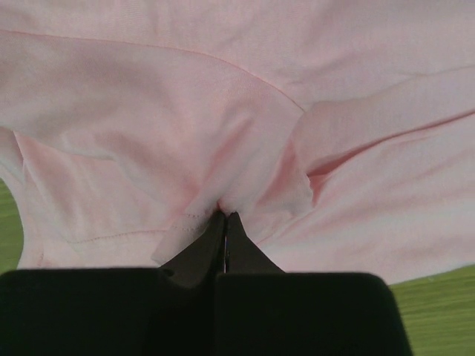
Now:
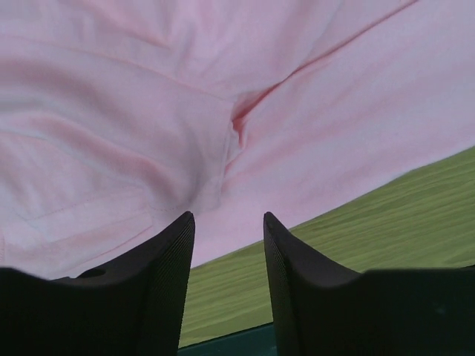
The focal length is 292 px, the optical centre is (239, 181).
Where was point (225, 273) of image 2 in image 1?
hidden
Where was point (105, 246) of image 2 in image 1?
hidden
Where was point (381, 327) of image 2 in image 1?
on the gripper
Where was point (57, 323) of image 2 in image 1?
on the gripper
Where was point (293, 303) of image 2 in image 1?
on the gripper
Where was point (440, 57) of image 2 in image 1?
out of view
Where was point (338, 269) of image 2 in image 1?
on the gripper
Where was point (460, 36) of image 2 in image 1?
out of view
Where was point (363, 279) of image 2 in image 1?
on the gripper
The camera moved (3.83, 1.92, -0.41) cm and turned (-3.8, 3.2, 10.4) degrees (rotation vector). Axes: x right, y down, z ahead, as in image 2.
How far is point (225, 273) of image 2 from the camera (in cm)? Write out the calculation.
In image 1: hidden, so can't triangulate
Estimated depth ≈ 26.5 cm
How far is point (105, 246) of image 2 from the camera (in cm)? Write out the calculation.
In image 1: hidden, so can't triangulate
Estimated depth ≈ 23.1 cm
